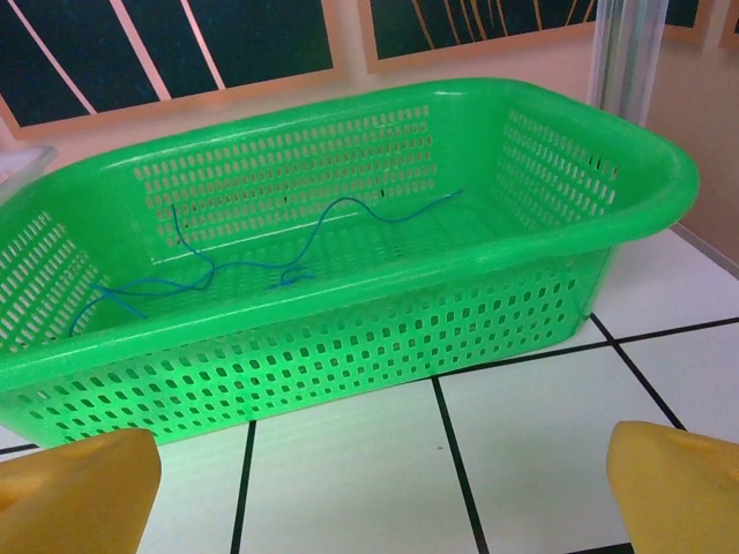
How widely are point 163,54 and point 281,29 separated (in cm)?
11.0

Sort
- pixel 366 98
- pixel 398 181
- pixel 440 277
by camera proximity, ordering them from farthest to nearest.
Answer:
pixel 398 181
pixel 366 98
pixel 440 277

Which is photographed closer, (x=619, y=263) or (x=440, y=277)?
(x=440, y=277)

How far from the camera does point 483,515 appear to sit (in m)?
0.184

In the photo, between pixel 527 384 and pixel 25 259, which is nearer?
pixel 527 384

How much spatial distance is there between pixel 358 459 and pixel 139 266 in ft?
0.848

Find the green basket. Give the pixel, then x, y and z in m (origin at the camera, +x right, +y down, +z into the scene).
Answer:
(346,289), at (-0.008, 0.003, 0.161)

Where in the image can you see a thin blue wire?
[248,262]

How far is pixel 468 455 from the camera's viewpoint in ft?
0.680

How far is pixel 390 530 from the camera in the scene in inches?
7.30

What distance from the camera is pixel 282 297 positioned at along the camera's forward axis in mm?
159

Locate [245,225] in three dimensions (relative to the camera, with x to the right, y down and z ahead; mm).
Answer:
(-106, -48, 390)

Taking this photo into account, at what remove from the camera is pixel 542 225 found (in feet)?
1.019

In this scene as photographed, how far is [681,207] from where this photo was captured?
0.574 feet

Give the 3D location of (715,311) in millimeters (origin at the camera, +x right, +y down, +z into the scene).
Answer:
(195, 17, 255)

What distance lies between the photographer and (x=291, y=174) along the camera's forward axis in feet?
1.249

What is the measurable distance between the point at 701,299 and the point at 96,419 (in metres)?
0.327

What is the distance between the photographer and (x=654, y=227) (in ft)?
0.562

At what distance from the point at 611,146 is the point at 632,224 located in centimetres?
8.9
